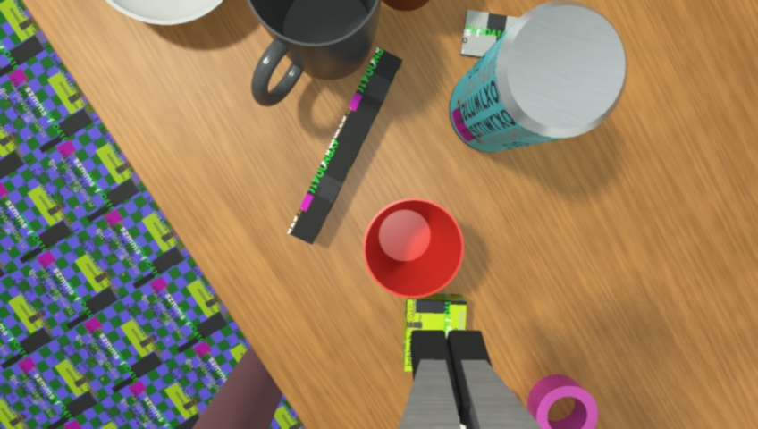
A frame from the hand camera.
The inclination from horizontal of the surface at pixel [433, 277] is 80°.
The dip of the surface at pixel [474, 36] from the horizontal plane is 0°.
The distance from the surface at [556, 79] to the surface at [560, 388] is 9.5 inches.
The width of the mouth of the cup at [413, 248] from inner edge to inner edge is 2.5 inches.
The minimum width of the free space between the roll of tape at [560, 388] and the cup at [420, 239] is 5.5 inches.
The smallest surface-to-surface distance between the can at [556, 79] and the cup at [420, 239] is 2.1 inches.
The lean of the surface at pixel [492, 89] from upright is 0°.
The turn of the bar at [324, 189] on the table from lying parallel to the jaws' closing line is 64°.
